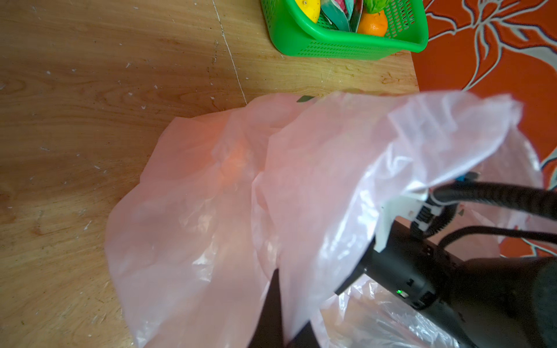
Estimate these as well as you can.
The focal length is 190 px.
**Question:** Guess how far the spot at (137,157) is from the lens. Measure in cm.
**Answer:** 21.3 centimeters

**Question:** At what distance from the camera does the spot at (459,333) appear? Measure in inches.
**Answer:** 6.0 inches

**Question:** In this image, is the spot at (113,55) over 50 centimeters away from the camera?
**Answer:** no

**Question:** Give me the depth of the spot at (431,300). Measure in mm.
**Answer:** 161 millimeters

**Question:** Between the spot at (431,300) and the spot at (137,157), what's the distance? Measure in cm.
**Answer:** 30.7 centimeters

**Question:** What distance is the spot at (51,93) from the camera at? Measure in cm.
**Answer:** 18.6 centimeters

